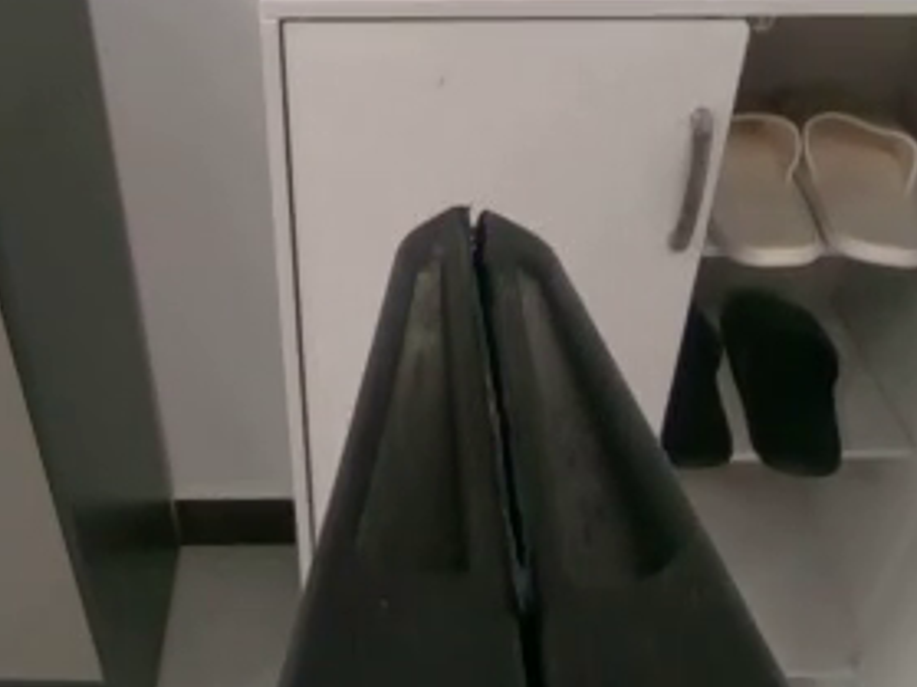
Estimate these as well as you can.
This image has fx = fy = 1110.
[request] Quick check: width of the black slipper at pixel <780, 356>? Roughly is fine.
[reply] Approx. 9 cm.
